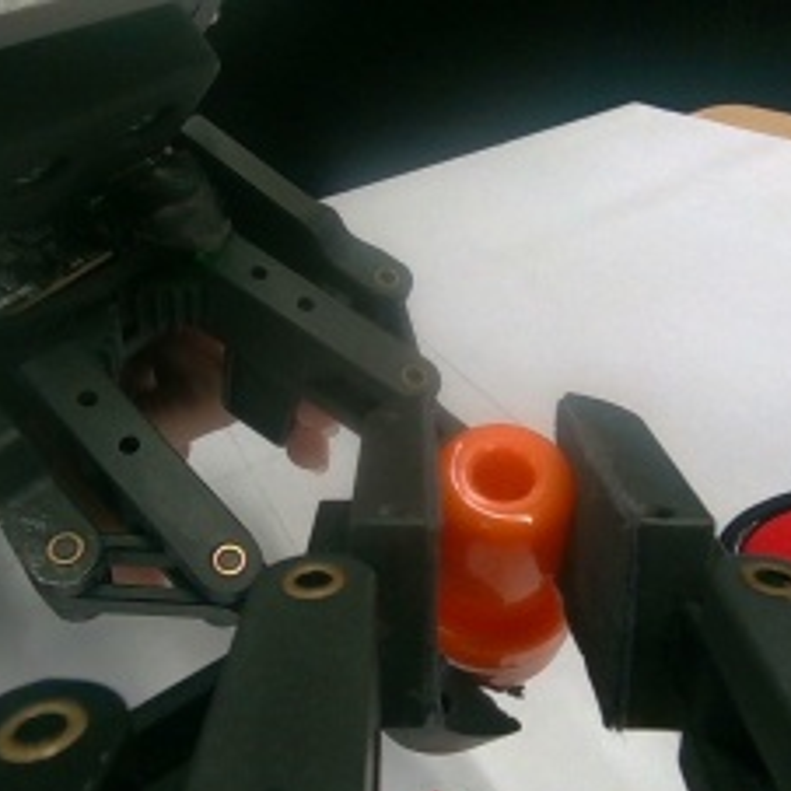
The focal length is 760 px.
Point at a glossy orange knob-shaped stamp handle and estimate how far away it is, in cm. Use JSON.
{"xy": [505, 470], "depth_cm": 9.3}
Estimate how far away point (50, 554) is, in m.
0.104
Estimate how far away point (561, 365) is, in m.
0.305
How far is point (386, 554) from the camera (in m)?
0.071
